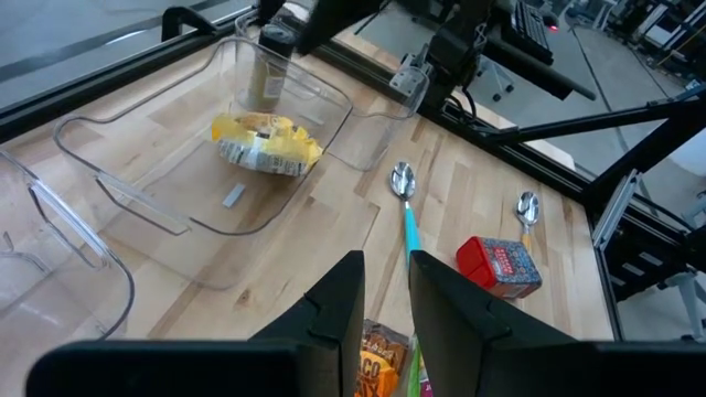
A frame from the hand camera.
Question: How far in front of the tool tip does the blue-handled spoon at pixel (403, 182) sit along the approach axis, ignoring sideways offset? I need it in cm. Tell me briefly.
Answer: About 39.4 cm along the axis.

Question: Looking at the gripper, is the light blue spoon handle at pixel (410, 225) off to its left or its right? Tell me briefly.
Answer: The light blue spoon handle at pixel (410, 225)? right.

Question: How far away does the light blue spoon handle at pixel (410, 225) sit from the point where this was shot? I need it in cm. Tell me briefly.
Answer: Somewhere near 45.9 cm.

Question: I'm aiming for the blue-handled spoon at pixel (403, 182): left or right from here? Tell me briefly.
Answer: Right, I think.

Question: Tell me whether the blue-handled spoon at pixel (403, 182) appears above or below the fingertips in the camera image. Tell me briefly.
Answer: In the camera image, the blue-handled spoon at pixel (403, 182) is above the fingertips.

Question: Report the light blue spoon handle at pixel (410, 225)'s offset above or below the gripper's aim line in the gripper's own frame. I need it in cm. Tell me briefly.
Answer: It's 13.0 cm down.

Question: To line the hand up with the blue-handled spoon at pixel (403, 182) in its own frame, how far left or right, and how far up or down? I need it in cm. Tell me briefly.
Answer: You'd move 5.5 cm right and 9.3 cm down.

